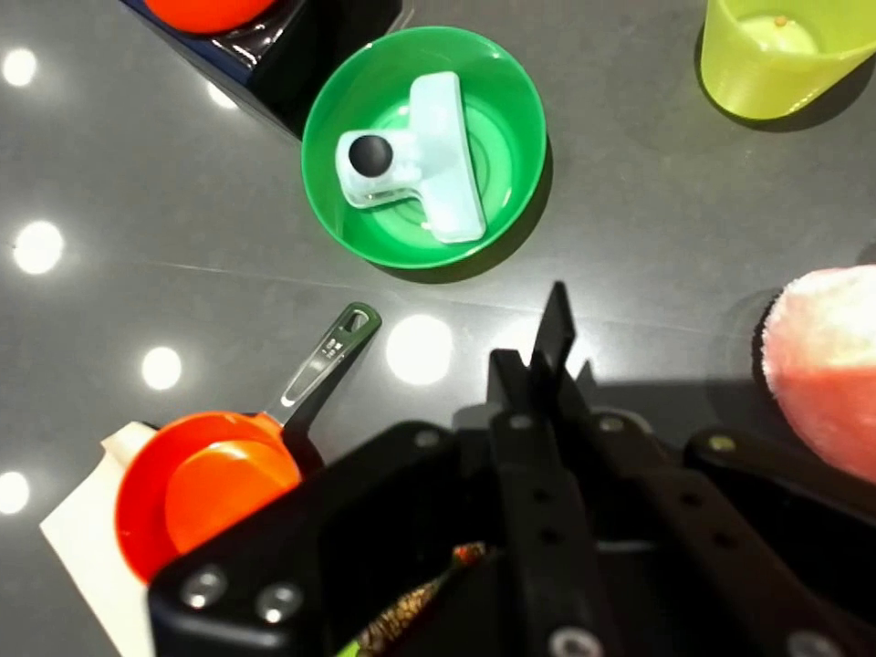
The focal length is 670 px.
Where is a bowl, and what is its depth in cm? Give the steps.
Location: (362, 101)
Endpoints: (302, 147), (545, 147)
Apparent span = 545 − 302 = 243 px
Physical span ≈ 12.2 cm
Depth = focal length × physical span / apparent span = 670 × 12.2 / 243 = 33.6 cm
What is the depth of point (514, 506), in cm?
9.5
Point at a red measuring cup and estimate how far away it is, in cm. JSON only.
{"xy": [213, 468], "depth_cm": 37.5}
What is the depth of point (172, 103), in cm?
42.1
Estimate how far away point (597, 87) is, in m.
0.353
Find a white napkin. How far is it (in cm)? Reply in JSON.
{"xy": [78, 523], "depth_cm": 40.7}
